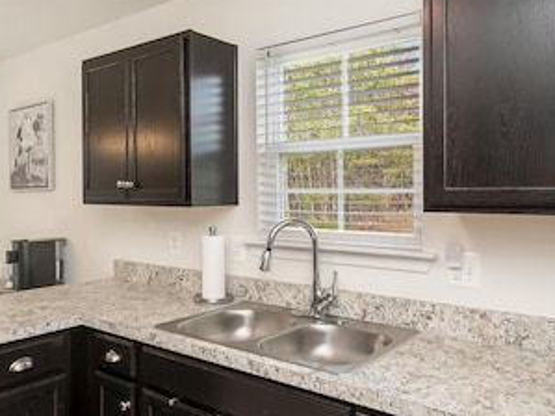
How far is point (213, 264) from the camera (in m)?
2.416
